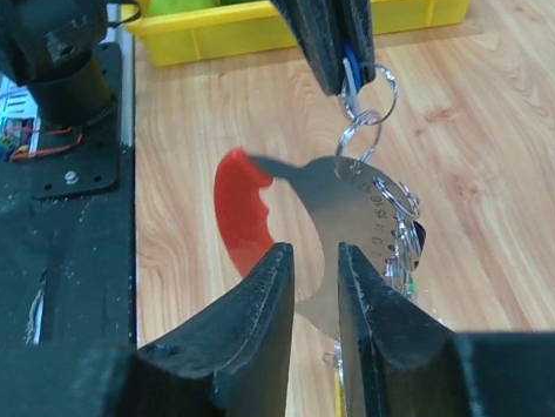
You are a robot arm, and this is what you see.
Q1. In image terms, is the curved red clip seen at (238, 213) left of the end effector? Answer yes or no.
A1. Yes.

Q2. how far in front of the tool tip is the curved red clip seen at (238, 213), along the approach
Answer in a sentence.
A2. For the fingertips to be even with the curved red clip seen at (238, 213), the arm must advance 5.7 cm.

